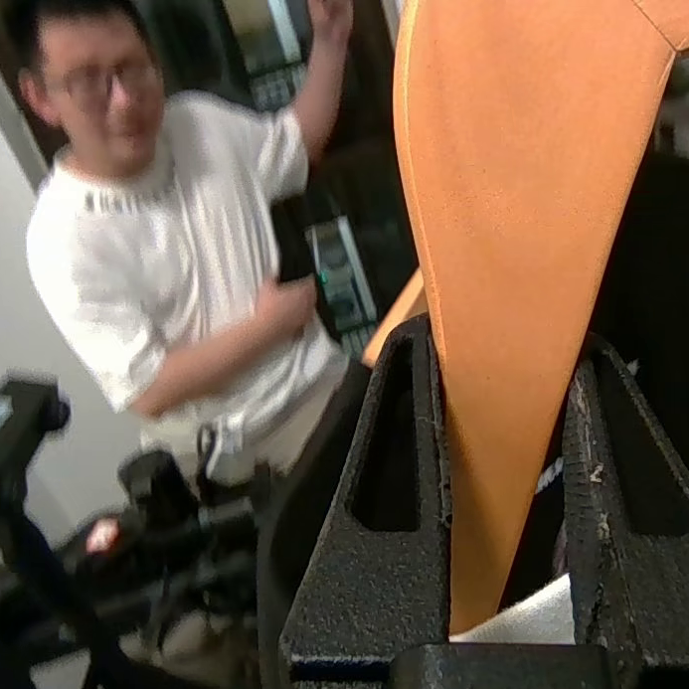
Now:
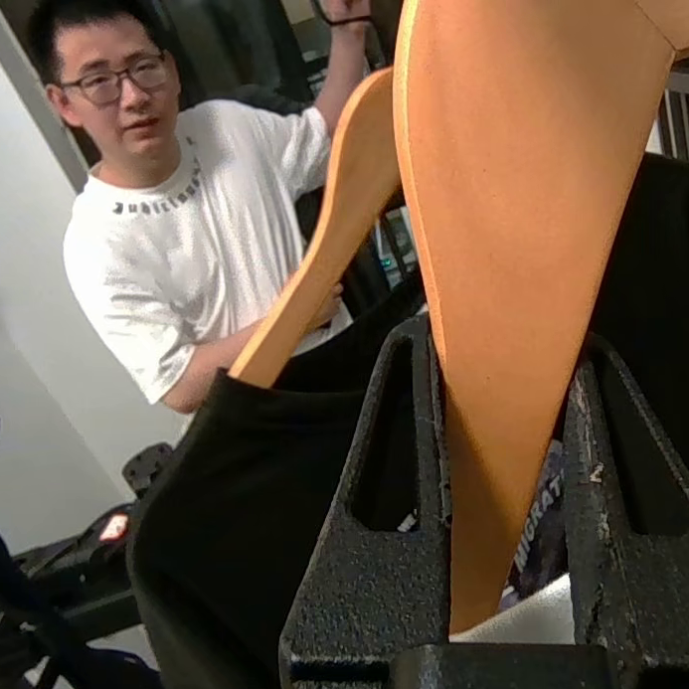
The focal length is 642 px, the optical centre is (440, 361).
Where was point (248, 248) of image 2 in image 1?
[223, 252]
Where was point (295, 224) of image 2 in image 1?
[270, 229]
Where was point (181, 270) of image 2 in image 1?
[153, 271]
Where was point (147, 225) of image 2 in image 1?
[120, 222]
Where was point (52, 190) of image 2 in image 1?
[8, 184]
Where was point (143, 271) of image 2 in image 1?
[114, 271]
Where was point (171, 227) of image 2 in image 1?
[145, 225]
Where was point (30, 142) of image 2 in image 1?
out of view
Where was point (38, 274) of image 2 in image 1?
out of view
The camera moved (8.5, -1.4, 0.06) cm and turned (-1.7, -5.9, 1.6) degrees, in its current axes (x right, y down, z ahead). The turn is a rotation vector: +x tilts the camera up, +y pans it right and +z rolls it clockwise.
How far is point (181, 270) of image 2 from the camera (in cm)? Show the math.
In image 1: (153, 271)
Lens distortion: small
Corrected for the turn = (153, 271) rotated by (1.7, 5.9, -1.6) degrees = (226, 262)
Disparity in x = 226 - 181 = 45 px
Pixels from centre = 226 - 440 = -214 px
Depth = (focal length * move right - pixels from centre * move ahead) / disparity = (642 * 8.5 - (-214) * 0.06) / 45 = (5457 - (-12.84)) / 45 = 5469.84 / 45 = 121.6 cm
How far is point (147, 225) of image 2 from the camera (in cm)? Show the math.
In image 1: (120, 222)
Lens distortion: small
Corrected for the turn = (120, 222) rotated by (1.7, 5.9, -1.6) degrees = (193, 216)
Disparity in x = 193 - 147 = 46 px
Pixels from centre = 193 - 440 = -247 px
Depth = (focal length * move right - pixels from centre * move ahead) / disparity = (642 * 8.5 - (-247) * 0.06) / 46 = (5457 - (-14.82)) / 46 = 5471.82 / 46 = 119.0 cm
